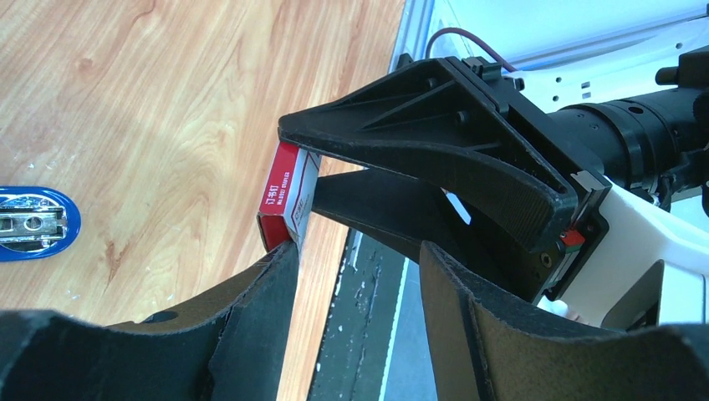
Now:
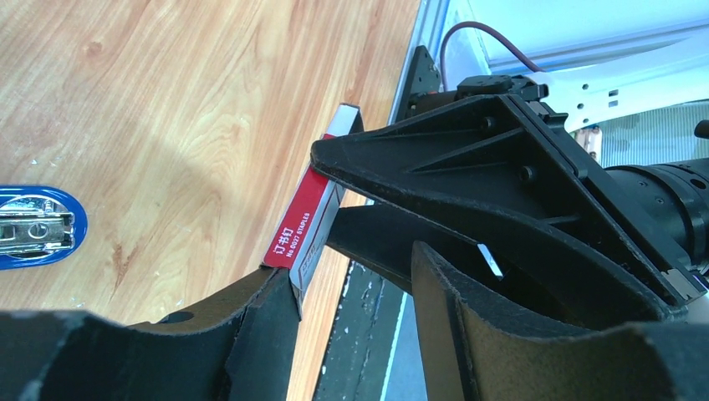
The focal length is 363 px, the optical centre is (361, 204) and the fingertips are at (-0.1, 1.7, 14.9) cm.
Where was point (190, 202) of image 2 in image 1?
[178, 203]
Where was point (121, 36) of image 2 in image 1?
[110, 52]
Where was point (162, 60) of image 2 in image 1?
[149, 73]
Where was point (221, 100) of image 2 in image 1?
[206, 108]
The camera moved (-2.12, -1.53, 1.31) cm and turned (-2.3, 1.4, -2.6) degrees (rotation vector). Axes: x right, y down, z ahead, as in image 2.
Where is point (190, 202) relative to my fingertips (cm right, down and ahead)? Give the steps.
In image 1: (178, 203)
Lens distortion: small
Without the rotation = (178, 203) rotated by (2.3, -1.4, 2.6) degrees = (167, 180)
Shift in x = 167 − 190 = -23 px
Pixels from centre = 167 − 361 = -194 px
Depth = (focal length × move right − pixels from centre × move ahead) / shift = (363 × (-2.12) − (-194) × 1.31) / (-23) = (-769.56 − (-254.14)) / (-23) = -515.42 / (-23) = 22.4 cm
Right of the camera = (x − centre x) × depth / focal length = (190 − 361) × 22.4 / 363 = -10.6 cm
Down from the camera = (y − centre y) × depth / focal length = (202 − 204) × 22.4 / 363 = -0.1 cm
Offset = (right, down, depth) − fingertips = (-10.6, -0.1, 22.4) − (-0.1, 1.7, 14.9) = (-10.5, -1.8, 7.5) cm
Between the fingers? no
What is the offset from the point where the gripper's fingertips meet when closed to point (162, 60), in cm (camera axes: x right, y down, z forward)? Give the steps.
In image 1: (149, 73)
Lens distortion: small
Without the rotation = (149, 73) rotated by (2.3, -1.4, 2.6) degrees = (140, 44)
Shift in x = 140 − 162 = -22 px
Pixels from centre = 140 − 361 = -221 px
Depth = (focal length × move right − pixels from centre × move ahead) / shift = (363 × (-2.12) − (-221) × 1.31) / (-22) = (-769.56 − (-289.51)) / (-22) = -480.05 / (-22) = 21.8 cm
Right of the camera ≈ -12.1 cm
Down from the camera ≈ -8.7 cm
Offset = (right, down, depth) − fingertips = (-12.1, -8.7, 21.8) − (-0.1, 1.7, 14.9) = (-12.0, -10.4, 6.9) cm
Between the fingers? no
